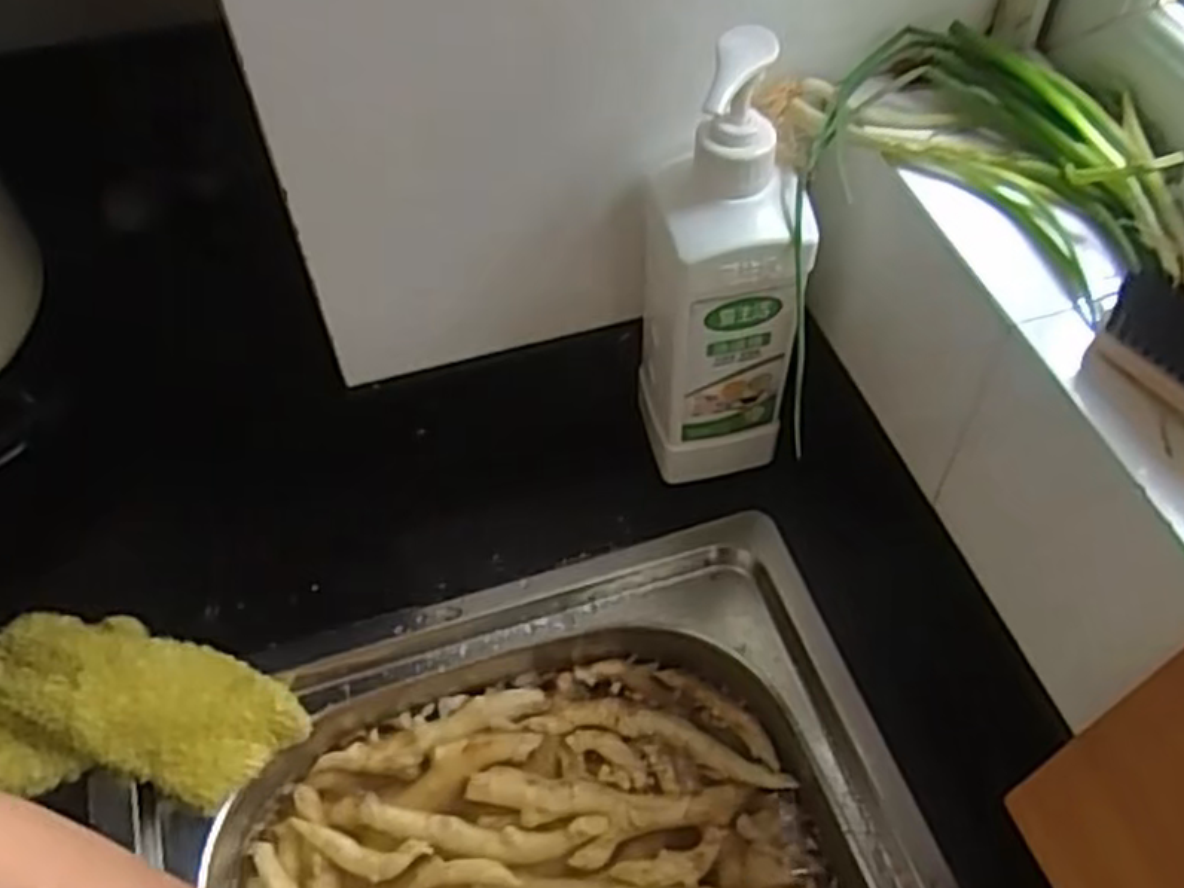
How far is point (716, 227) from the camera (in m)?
0.524
